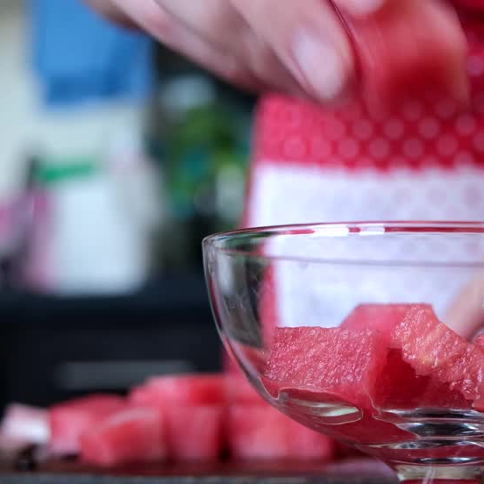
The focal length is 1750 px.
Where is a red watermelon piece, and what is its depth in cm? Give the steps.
Position in the image: (396, 366)
Endpoints: (366, 303), (428, 407)
Size in the image = sqrt((428 - 366)**2 + (407 - 303)**2) = 121 px
True size ~ 2.7 cm
Distance = focal length * true size / size in the image = 1750 * 2.7 / 121 = 39.0 cm
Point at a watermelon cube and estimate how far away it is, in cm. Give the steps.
Position in the image: (325, 364)
Endpoints: (267, 363), (384, 366)
Size in the image = sqrt((384 - 267)**2 + (366 - 363)**2) = 117 px
True size ~ 2.6 cm
Distance = focal length * true size / size in the image = 1750 * 2.6 / 117 = 38.9 cm
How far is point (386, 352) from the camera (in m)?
0.383
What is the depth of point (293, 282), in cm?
42.8
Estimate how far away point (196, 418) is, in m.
0.565
